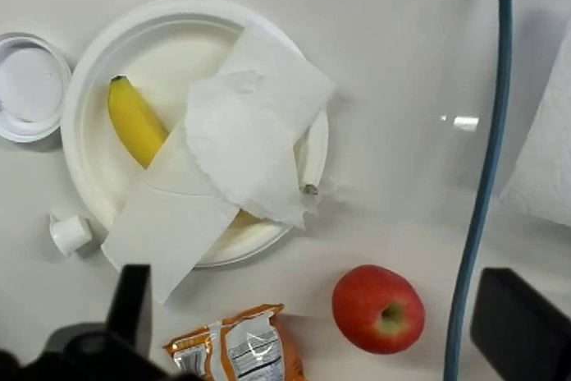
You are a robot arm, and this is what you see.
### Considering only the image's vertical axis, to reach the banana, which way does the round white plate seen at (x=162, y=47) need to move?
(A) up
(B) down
(B) down

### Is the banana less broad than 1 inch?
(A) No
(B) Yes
(A) No

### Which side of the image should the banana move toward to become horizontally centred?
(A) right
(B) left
(A) right

